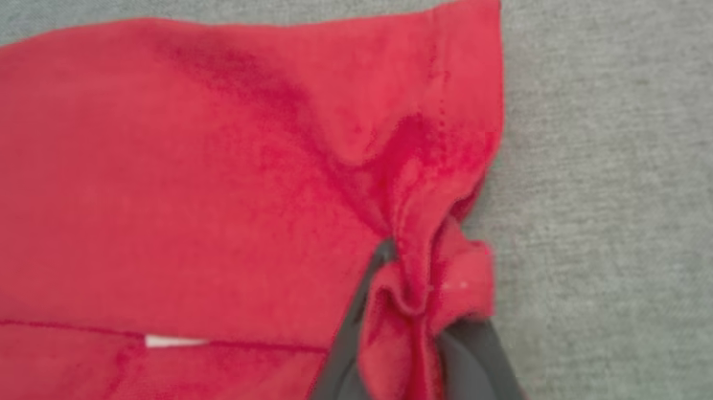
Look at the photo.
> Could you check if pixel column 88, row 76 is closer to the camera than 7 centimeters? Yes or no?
No.
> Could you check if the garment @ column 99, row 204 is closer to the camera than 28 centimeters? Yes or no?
Yes.
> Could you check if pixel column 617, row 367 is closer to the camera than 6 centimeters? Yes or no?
No.
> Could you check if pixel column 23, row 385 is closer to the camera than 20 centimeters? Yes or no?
Yes.
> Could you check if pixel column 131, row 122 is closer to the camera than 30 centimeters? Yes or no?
Yes.
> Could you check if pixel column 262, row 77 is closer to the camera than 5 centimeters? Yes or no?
No.
